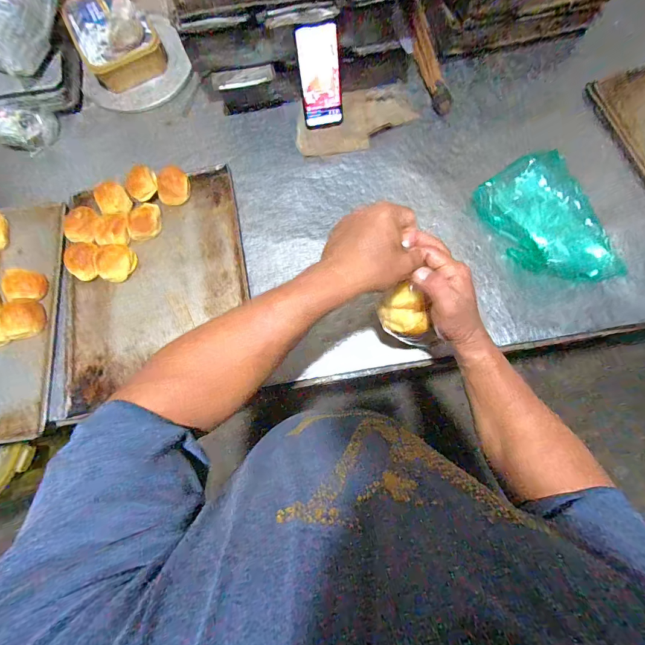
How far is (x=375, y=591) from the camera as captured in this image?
7.45 inches

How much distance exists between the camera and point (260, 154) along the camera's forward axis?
72.4 centimetres

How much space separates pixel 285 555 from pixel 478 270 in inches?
22.85

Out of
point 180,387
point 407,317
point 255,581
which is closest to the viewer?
point 255,581

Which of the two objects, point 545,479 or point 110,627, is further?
point 545,479

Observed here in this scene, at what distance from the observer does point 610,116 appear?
2.243ft

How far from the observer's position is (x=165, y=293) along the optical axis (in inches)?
24.59

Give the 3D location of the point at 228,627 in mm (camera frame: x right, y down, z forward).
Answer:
(-40, 131, 146)

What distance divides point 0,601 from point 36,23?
3.161 ft

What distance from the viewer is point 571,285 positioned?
1.990ft

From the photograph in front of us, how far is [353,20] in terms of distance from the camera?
612mm

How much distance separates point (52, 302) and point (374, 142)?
70.3cm

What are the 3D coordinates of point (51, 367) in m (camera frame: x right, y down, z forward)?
(-0.472, 0.078, 0.590)

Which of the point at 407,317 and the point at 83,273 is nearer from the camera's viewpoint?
the point at 407,317

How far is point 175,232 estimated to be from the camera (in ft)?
2.18

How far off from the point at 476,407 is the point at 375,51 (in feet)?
2.22

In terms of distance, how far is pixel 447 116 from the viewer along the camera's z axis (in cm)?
73.3

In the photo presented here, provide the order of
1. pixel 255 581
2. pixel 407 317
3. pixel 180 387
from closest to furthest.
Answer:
pixel 255 581 → pixel 180 387 → pixel 407 317

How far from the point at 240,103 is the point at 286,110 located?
0.337ft

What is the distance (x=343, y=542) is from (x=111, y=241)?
26.23 inches

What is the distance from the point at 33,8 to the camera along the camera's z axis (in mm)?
644

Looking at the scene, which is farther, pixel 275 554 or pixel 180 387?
pixel 180 387

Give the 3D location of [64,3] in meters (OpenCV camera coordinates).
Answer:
(-0.559, -0.692, 0.733)
